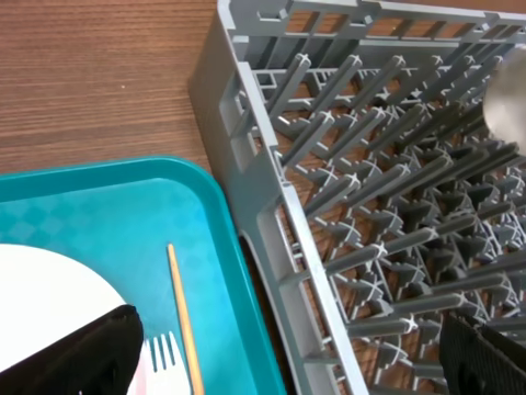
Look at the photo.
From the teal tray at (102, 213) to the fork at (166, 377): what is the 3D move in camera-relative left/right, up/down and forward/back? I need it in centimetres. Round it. Right by 6 cm / down by 11 cm / back by 3 cm
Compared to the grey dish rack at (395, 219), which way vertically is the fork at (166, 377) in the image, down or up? Down
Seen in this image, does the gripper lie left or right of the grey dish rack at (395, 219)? Left
